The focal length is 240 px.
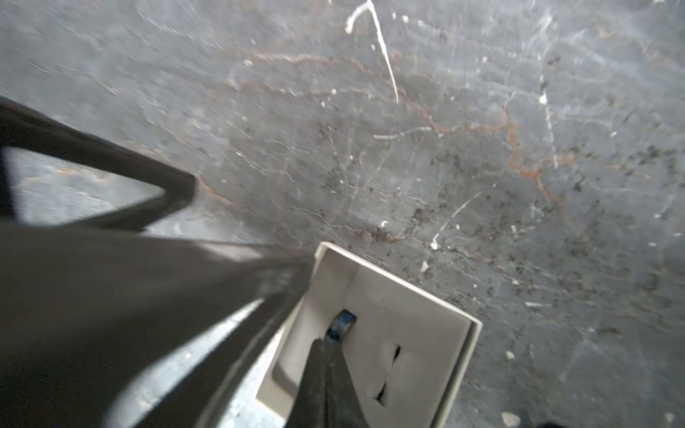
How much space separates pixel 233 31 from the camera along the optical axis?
161 millimetres

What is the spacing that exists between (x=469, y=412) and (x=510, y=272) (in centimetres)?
6.7

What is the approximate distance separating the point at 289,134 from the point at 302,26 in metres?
0.07

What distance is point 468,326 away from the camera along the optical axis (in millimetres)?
114

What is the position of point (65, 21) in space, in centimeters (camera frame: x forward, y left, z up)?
(18.3, 20.3, 13.8)

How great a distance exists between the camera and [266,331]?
0.225 ft

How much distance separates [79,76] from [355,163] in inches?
8.33

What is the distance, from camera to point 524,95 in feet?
0.43

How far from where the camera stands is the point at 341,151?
0.462 ft

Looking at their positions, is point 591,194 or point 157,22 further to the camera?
point 157,22

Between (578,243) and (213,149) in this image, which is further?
(213,149)

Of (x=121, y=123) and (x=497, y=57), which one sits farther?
(x=121, y=123)

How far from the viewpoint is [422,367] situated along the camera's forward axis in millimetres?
116

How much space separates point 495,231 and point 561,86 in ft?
0.27

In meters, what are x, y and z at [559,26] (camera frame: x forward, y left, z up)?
(0.132, -0.127, 0.097)

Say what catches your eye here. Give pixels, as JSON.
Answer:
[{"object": "dark ring", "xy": [343, 322]}, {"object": "open box", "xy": [404, 292]}]

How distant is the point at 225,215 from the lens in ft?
0.48

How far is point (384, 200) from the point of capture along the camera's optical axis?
0.13m
